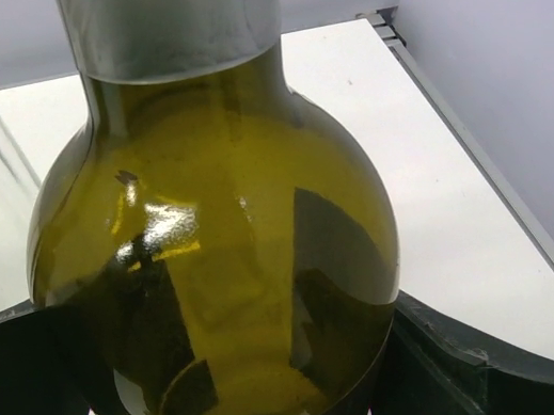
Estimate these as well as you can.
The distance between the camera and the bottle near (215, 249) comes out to 8 cm.
